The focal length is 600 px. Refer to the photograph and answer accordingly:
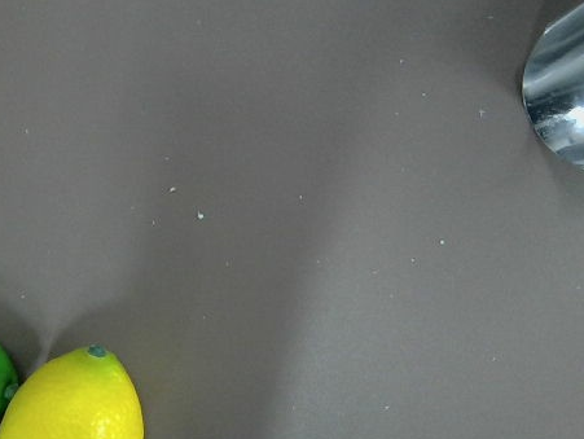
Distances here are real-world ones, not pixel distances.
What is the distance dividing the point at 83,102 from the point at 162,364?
0.464 feet

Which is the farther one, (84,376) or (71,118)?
(71,118)

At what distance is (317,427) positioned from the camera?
12.28 inches

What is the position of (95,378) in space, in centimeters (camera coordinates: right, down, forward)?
(-9.1, 7.4, 28.0)

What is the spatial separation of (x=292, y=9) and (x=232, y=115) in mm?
58

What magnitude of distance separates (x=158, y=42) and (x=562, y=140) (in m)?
0.196

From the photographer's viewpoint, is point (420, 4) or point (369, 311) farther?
point (369, 311)

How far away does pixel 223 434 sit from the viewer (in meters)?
0.319

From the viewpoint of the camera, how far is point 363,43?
0.279 meters

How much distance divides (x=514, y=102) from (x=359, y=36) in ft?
0.256

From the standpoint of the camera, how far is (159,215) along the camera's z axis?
0.998 ft

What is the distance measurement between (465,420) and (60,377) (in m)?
0.195

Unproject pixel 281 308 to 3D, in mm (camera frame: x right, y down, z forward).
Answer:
(-5, 45, 304)

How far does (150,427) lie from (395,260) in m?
0.157

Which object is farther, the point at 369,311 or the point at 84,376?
the point at 369,311

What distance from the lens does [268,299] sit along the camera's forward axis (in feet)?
0.999

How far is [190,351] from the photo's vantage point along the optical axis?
0.314 m

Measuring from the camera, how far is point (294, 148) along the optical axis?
291 mm

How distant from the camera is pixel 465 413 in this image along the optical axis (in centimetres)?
30.2

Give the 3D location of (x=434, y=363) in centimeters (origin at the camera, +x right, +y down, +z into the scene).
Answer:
(7.0, 7.0, 29.9)

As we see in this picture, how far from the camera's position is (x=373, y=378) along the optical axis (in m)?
0.304
